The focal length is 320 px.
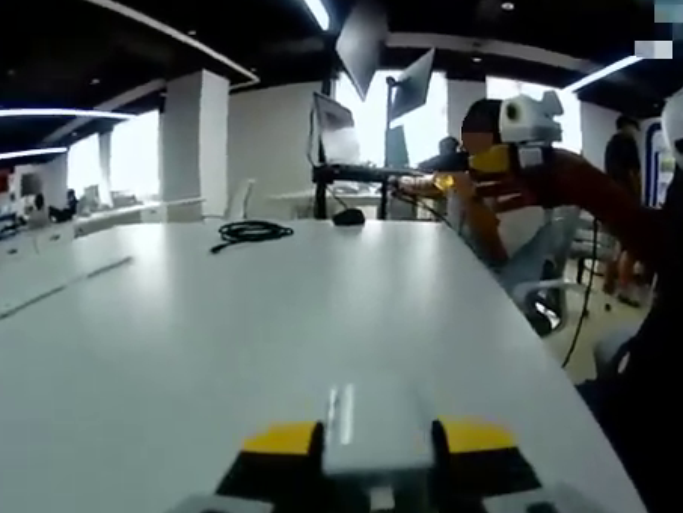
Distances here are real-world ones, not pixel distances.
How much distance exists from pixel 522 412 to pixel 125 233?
1035 mm

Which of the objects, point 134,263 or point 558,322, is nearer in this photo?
point 134,263

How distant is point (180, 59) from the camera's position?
336.2cm

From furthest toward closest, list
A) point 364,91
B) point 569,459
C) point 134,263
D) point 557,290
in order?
1. point 364,91
2. point 557,290
3. point 134,263
4. point 569,459

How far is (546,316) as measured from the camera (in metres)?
0.987

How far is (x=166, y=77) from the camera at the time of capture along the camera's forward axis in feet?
12.520

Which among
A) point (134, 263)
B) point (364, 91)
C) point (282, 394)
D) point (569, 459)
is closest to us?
point (569, 459)

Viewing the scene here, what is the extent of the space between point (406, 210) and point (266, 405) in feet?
6.767

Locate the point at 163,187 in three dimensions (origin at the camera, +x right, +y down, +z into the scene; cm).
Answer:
(-270.0, -105.7, 420.0)

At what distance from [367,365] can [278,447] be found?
4.11 inches

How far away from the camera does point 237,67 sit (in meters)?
3.911

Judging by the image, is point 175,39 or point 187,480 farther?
point 175,39

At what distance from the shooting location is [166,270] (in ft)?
1.319

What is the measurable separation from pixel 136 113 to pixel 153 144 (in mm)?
978

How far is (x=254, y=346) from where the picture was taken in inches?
8.20

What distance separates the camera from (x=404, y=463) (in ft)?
0.222

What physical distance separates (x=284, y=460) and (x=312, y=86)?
18.210 feet

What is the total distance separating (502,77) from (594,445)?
5512 mm

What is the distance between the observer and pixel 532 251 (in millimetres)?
848

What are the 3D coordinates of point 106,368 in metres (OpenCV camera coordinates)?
(-0.166, 0.073, 0.166)

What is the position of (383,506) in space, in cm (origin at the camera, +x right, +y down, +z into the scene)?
(0.9, 6.5, 6.4)

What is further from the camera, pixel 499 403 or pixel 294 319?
pixel 294 319

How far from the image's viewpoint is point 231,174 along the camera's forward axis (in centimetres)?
531.8
